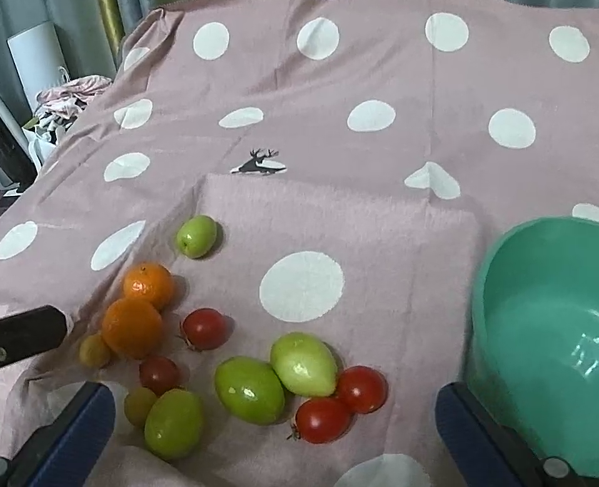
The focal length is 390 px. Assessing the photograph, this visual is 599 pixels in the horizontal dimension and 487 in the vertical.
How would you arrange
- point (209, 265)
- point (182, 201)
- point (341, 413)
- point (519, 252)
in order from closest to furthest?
1. point (341, 413)
2. point (519, 252)
3. point (209, 265)
4. point (182, 201)

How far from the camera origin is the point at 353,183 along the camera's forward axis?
16.07 inches

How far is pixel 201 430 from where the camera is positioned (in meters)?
0.205

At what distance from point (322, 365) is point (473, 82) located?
1.534 ft

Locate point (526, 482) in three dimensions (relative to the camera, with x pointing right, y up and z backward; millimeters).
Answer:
(47, -47, -57)

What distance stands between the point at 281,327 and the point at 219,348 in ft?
0.161

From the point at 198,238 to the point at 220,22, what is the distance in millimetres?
458

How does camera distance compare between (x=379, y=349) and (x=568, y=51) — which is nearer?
(x=379, y=349)

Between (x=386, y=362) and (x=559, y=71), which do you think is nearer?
(x=386, y=362)

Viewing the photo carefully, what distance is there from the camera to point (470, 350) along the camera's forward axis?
0.672ft

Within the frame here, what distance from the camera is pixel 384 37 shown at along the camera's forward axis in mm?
521

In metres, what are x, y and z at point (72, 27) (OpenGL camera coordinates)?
(-0.740, 0.748, -0.974)

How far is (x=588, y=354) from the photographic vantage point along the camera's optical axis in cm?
22.2

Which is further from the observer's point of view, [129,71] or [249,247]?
[129,71]

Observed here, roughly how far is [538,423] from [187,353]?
25.4 cm

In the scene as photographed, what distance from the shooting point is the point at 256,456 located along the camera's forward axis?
0.203m

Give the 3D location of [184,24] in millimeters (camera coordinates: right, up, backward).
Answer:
(-202, 405, -597)

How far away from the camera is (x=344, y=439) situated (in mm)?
205

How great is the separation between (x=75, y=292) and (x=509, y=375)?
360 millimetres

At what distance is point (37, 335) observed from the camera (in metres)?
0.122

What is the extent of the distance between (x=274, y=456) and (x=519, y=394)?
0.166 m

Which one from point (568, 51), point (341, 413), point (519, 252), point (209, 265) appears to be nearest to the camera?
point (341, 413)

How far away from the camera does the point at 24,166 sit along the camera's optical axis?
119.7 cm
